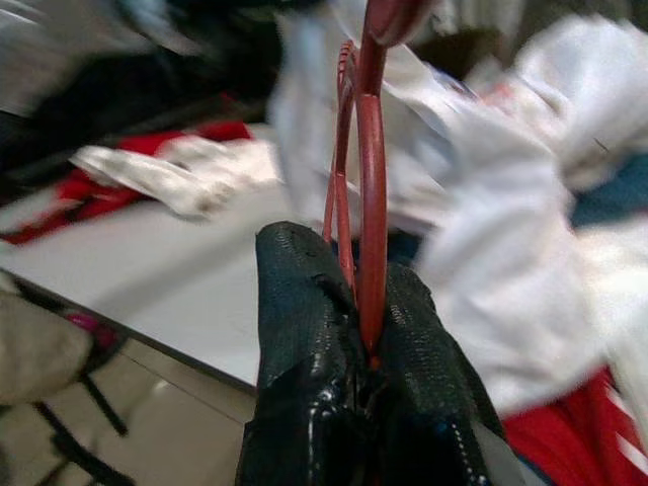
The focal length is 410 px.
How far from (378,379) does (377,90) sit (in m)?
0.046

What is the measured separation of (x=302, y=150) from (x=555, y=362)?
0.654ft

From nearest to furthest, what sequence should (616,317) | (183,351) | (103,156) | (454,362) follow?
(454,362) < (616,317) < (183,351) < (103,156)

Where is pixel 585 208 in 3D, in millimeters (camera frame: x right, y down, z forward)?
(191, -21, 303)

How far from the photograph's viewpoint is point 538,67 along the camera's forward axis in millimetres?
321

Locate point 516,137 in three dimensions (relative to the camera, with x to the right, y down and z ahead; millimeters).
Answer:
(114, -60, 247)

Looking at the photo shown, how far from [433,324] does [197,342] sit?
1.053ft

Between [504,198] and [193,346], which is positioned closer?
[504,198]

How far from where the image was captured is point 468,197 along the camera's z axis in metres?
0.251

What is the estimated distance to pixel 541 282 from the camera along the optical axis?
22.1cm

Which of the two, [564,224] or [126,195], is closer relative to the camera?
[564,224]

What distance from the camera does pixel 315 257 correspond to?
2.96 inches

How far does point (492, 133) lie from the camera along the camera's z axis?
0.827 feet

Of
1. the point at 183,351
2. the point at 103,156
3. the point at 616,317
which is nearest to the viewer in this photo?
the point at 616,317

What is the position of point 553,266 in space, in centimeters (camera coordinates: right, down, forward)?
(12.1, 1.6, 22.0)

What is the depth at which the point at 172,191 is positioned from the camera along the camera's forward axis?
639 mm

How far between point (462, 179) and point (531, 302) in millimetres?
82

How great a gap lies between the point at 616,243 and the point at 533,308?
0.094 metres

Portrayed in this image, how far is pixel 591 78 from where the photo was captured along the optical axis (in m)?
0.285

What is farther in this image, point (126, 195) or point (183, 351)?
point (126, 195)

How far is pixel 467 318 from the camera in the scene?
244 millimetres

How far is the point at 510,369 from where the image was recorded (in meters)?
0.219
